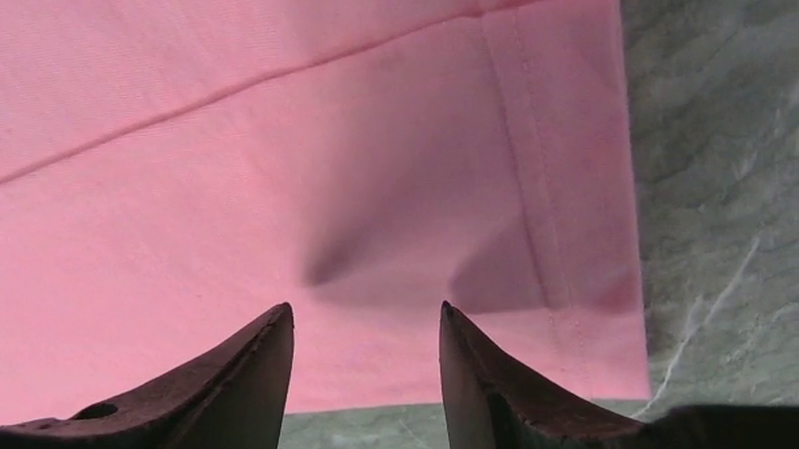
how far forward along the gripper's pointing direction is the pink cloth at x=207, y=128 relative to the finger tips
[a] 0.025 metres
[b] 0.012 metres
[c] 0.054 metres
a
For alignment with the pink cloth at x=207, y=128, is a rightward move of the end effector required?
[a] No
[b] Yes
a
